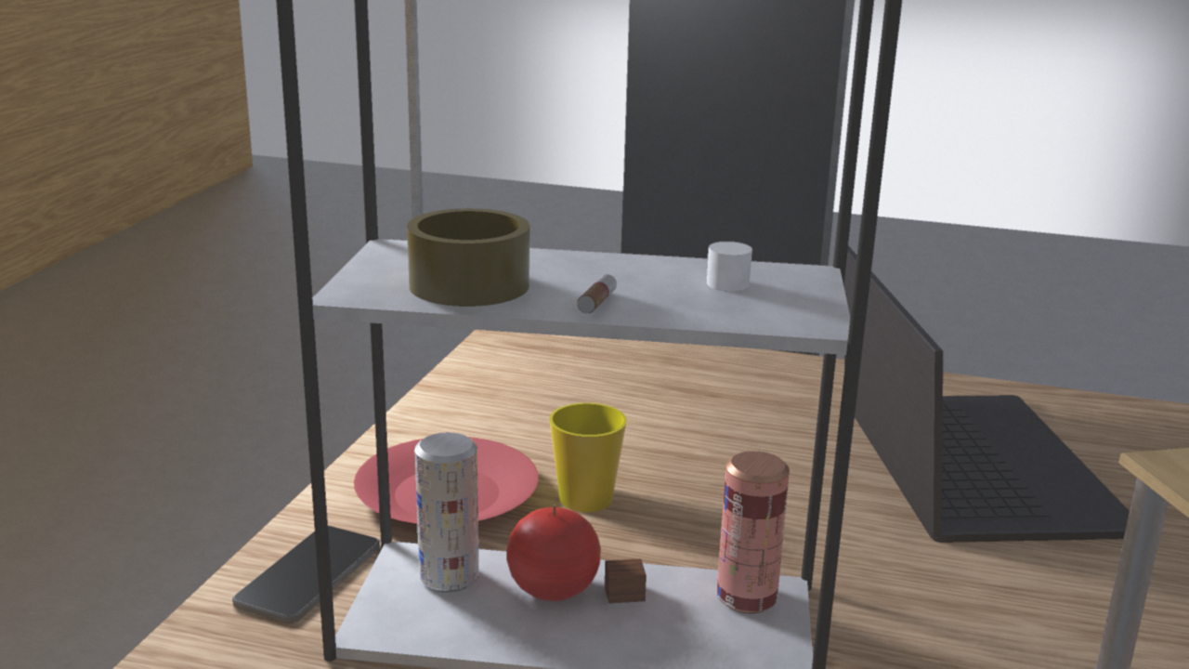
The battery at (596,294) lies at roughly 0.864 m from the camera.
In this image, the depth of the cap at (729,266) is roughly 0.906 m.
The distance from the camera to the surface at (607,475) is 1.193 m.
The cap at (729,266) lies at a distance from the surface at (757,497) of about 0.205 m.
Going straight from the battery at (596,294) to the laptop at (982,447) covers 0.655 m.
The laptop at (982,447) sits 1.333 m from the camera.
